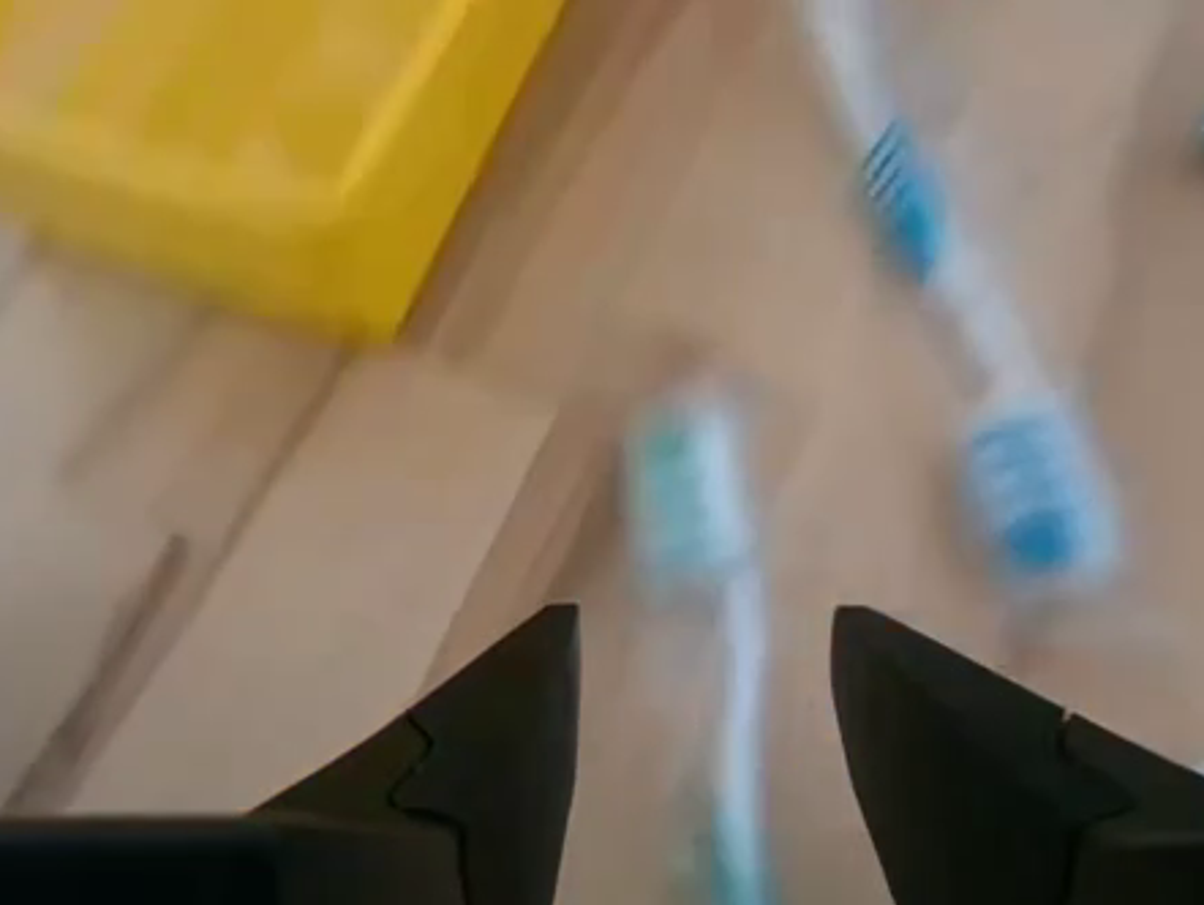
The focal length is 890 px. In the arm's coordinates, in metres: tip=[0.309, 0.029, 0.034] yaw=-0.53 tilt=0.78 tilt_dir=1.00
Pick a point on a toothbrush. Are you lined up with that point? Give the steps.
Toothbrush: at (1033, 464)
Spot straight below the gripper: (680, 721)
Gap right in the picture ≈ 0.066 m
Gap up in the picture ≈ 0.044 m
Picture right, in the arm's axes = (cos(yaw), sin(yaw)) = (cos(-0.53), sin(-0.53)) = (0.863, -0.506)
Picture up, in the arm's axes = (-sin(yaw), cos(yaw)) = (0.506, 0.863)
Move = gap right × picture right + gap up × picture up = 0.066 × (0.863, -0.506) + 0.044 × (0.506, 0.863) = (0.079, 0.005) m
Target = tip + move = (0.309, 0.029) + (0.079, 0.005) = (0.388, 0.034) m
Distance to move = √(0.079² + 0.005²) = 0.079 m
Lined up (within 0.02 m)? 0.079 ≥ 0.02, so no
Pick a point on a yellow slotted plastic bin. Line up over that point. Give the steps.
Yellow slotted plastic bin: at (238, 140)
Spot straight below the gripper: (680, 721)
Gap right in the picture ≈ -0.093 m
Gap up in the picture ≈ 0.119 m
Picture right, in the arm's axes = (cos(yaw), sin(yaw)) = (cos(-0.53), sin(-0.53)) = (0.863, -0.506)
Picture up, in the arm's axes = (-sin(yaw), cos(yaw)) = (0.506, 0.863)
Move = gap right × picture right + gap up × picture up = -0.093 × (0.863, -0.506) + 0.119 × (0.506, 0.863) = (-0.020, 0.150) m
Target = tip + move = (0.309, 0.029) + (-0.020, 0.150) = (0.289, 0.179) m
Distance to move = √((-0.020)² + 0.150²) = 0.151 m
Already lined up (within 0.02 m)? 0.151 ≥ 0.02, so no
